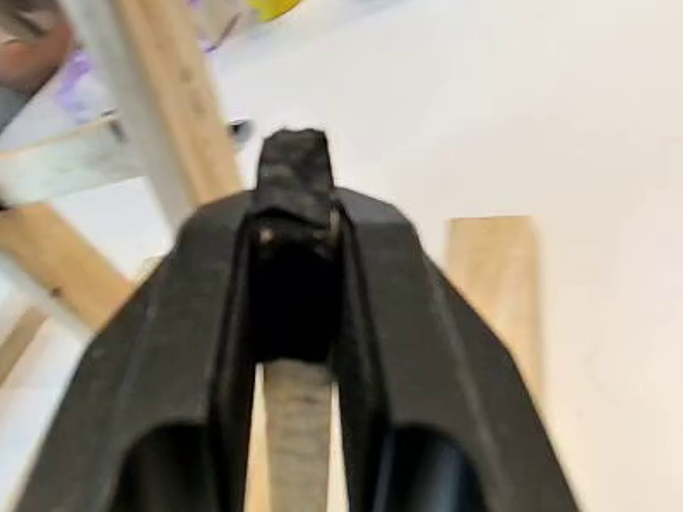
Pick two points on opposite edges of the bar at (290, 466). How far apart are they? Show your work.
Real size ~ 1.1 cm
Edges: (267, 466), (329, 466)
Size in the image = 329 - 267 = 62 px
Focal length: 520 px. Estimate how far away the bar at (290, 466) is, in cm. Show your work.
Distance = focal length * real size / size in the image = 520 * 1.1 / 62 = 9.2 cm
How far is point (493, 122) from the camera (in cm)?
29.5
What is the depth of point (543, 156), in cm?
26.0
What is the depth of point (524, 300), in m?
0.192
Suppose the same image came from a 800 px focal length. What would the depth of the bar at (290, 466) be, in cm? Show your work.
Distance = focal length * real size / size in the image = 800 * 1.1 / 62 = 14.2 cm
